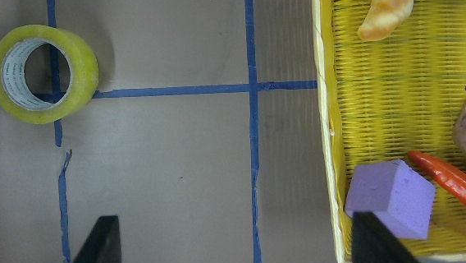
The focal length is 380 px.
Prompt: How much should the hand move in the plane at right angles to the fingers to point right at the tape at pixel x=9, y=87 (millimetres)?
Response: Left 237 mm, then up 26 mm.

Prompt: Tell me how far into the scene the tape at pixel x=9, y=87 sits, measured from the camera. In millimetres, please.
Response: 434 mm.

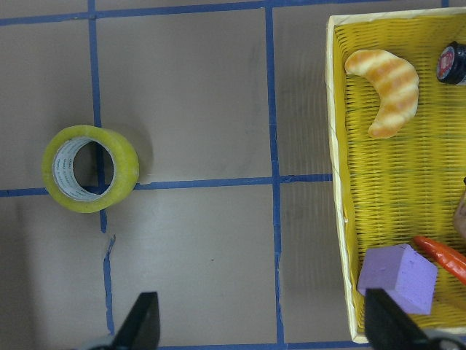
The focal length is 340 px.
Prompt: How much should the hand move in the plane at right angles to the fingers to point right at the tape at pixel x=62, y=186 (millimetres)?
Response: Left 235 mm, then up 16 mm.

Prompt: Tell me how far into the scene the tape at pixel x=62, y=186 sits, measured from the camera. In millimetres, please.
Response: 432 mm.

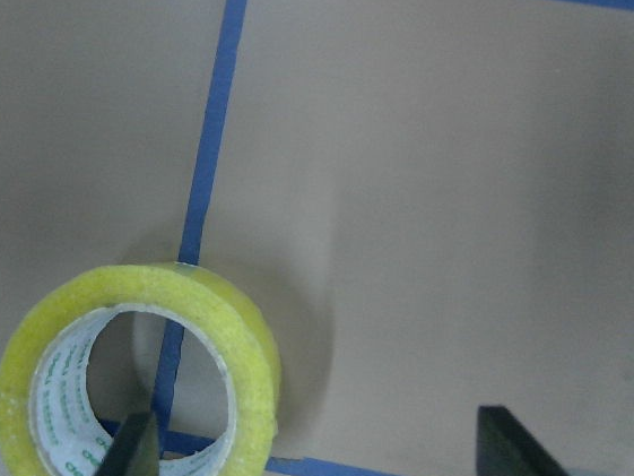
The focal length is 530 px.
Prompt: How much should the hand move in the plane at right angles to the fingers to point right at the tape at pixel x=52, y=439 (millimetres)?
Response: Left 102 mm, then down 31 mm.

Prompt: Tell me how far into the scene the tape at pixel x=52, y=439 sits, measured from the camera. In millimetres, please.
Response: 211 mm.

